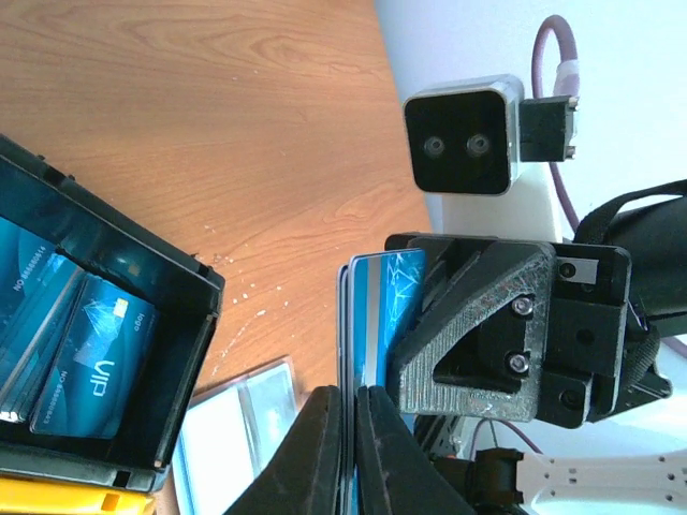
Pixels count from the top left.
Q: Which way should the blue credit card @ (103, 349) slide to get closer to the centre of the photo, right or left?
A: right
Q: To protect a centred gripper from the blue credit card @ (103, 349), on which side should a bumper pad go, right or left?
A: left
